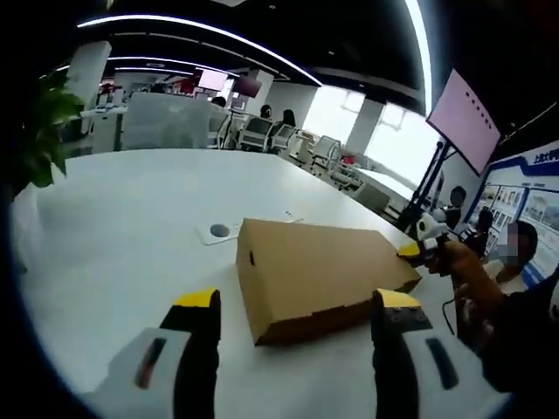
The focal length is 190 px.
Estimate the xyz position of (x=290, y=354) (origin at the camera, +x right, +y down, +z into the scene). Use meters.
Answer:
(0.001, 0.187, 0.190)

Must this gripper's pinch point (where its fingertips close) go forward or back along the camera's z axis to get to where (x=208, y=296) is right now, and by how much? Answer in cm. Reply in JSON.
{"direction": "back", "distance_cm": 3.4}

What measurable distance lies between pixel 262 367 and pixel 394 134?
5.097 meters

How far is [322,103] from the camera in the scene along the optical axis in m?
4.828

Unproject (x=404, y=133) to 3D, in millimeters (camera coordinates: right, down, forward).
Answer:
(2933, -2029, 3674)

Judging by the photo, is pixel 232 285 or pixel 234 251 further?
pixel 234 251

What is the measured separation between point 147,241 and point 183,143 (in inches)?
30.64

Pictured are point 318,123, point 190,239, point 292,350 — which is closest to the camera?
point 292,350

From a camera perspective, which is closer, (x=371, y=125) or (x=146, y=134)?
(x=146, y=134)

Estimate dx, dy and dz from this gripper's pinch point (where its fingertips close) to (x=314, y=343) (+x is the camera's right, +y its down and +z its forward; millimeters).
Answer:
(39, 138, 91)

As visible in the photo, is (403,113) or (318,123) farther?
(318,123)

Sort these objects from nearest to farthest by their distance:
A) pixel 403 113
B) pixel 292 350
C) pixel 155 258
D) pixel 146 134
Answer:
pixel 292 350 < pixel 155 258 < pixel 146 134 < pixel 403 113

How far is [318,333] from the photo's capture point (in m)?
0.226

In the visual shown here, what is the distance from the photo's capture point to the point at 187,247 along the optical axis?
1.059 feet

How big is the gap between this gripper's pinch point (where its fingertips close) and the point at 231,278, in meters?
0.201

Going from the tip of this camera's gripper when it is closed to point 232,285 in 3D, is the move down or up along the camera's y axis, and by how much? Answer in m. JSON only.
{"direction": "down", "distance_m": 0.069}

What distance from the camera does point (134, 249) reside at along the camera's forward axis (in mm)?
253

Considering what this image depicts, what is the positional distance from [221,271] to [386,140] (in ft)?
16.341

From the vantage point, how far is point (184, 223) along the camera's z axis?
0.396m

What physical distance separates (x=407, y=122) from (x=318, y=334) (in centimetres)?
511.3

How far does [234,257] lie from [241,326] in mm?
152

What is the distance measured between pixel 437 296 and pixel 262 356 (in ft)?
1.728

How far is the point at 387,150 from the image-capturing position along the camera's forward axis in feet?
13.304

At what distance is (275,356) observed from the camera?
18.2 centimetres

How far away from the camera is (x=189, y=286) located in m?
0.243

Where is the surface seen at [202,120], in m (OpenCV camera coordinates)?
(-0.513, -0.547, 0.893)

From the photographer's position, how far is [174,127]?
785 mm
